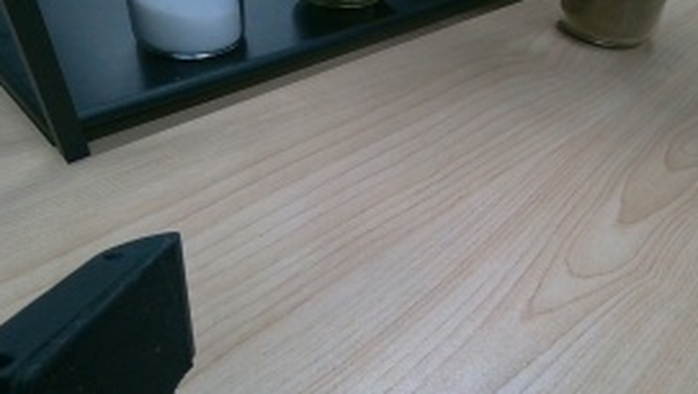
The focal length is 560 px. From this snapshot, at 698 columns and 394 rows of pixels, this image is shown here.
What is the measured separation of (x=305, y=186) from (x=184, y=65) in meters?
0.111

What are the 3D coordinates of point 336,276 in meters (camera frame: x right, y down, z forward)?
(-0.004, 0.030, 0.212)

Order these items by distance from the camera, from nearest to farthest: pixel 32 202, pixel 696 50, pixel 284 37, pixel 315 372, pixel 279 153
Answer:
pixel 315 372
pixel 32 202
pixel 279 153
pixel 284 37
pixel 696 50

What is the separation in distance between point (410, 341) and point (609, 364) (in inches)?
2.72

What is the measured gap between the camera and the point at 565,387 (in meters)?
0.176

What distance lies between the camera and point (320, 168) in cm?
26.8

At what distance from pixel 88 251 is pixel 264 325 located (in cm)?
7.6

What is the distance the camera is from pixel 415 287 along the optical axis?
21.0cm

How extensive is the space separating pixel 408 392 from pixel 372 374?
13 mm

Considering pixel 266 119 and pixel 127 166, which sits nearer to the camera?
pixel 127 166

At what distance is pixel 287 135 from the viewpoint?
0.950ft

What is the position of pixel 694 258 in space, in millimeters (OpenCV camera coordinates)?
(149, 27, 229)

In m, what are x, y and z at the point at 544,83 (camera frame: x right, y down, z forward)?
(0.128, -0.074, 0.358)

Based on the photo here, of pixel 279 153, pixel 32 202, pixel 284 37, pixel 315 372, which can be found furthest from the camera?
pixel 284 37

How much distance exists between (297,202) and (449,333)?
9.1 cm

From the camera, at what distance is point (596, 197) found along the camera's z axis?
262 millimetres

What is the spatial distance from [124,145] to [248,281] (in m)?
0.110

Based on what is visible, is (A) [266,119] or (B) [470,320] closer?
(B) [470,320]

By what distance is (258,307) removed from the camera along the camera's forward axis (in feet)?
0.654

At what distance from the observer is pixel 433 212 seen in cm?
24.6

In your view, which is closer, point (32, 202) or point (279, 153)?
point (32, 202)

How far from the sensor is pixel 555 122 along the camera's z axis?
31.8cm

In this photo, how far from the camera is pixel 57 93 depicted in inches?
9.45
